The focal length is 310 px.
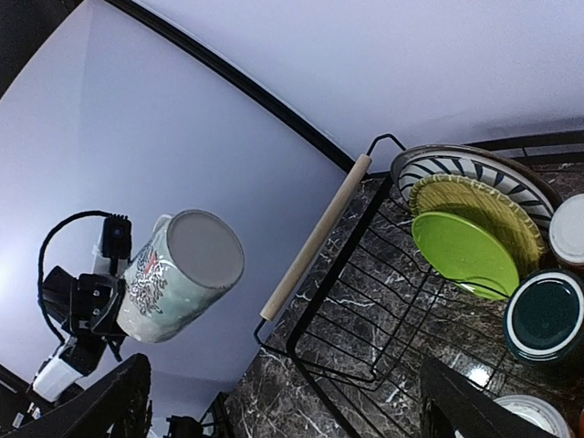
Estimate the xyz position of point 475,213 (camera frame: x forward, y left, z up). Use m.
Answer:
(0.298, -0.211, 0.007)

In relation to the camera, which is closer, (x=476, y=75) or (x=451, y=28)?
(x=451, y=28)

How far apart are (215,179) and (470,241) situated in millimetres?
588

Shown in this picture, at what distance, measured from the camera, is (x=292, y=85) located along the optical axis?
659mm

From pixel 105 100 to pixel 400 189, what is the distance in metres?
0.681

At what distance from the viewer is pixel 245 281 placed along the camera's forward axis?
0.777 metres

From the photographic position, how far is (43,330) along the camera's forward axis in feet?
1.967

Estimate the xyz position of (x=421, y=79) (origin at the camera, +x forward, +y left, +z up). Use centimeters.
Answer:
(42.1, -21.4, 21.7)

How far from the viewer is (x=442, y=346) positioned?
350 millimetres

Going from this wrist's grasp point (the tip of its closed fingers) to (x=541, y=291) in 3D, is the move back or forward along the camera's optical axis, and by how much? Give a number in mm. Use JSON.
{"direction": "forward", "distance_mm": 95}

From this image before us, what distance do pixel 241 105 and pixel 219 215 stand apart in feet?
0.932

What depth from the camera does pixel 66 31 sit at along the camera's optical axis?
575 millimetres

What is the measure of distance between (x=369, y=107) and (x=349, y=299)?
376mm

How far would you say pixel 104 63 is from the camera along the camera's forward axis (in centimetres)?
62.5

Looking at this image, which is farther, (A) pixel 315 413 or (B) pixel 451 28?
(A) pixel 315 413

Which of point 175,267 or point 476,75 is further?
point 476,75

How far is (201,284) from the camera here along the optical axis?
0.222 meters

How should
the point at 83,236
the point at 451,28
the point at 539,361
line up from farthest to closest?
the point at 83,236
the point at 451,28
the point at 539,361

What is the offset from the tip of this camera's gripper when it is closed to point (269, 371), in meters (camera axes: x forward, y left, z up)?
(0.549, 0.031, -0.288)

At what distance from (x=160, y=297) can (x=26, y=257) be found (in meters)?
0.636

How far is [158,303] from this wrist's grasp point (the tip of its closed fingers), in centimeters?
17.7

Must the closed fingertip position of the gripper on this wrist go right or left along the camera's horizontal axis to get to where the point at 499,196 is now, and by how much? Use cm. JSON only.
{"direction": "right", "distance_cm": 19.1}

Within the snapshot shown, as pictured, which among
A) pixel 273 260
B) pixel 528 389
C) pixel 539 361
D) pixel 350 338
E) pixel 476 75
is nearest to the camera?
pixel 539 361

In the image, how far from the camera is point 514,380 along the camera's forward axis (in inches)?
9.45

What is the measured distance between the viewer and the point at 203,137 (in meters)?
0.725

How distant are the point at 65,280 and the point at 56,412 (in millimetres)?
373

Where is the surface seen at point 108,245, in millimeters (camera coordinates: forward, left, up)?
(330, 207, -31)
